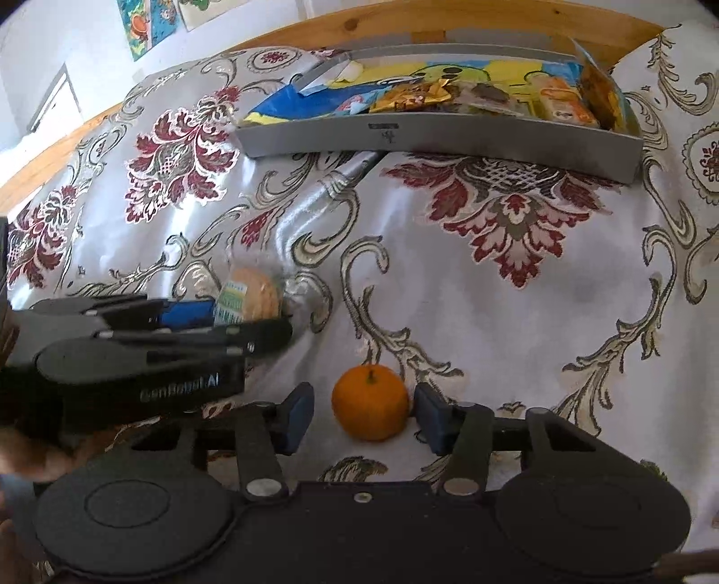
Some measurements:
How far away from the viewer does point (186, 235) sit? About 29.0 centimetres.
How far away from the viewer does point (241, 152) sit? About 31.5 centimetres.
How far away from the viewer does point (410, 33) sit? About 33.9 centimetres.
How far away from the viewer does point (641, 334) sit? About 13.7 centimetres.
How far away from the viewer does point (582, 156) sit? About 16.5 centimetres.
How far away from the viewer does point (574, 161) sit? About 17.2 centimetres.
